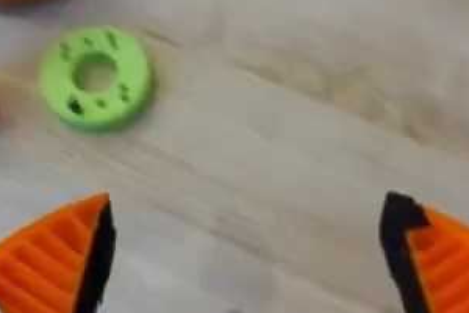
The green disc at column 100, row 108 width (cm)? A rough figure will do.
Probably around 9 cm.
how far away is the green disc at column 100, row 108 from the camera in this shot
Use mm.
Roughly 449 mm.
